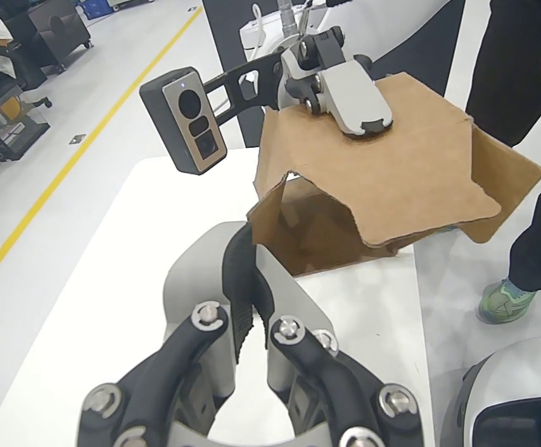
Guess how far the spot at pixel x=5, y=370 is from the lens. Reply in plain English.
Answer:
114.9 centimeters.
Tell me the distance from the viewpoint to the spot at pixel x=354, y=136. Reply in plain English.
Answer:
Maybe 14.3 centimeters.
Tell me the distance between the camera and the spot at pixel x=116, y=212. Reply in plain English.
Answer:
About 63.0 centimeters.
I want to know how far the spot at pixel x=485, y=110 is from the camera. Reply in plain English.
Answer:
It's roughly 79.6 centimeters from the lens.
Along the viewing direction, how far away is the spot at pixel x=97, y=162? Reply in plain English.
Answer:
I'd estimate 205.4 centimeters.
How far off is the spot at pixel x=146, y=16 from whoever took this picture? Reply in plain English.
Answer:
Roughly 426.2 centimeters.
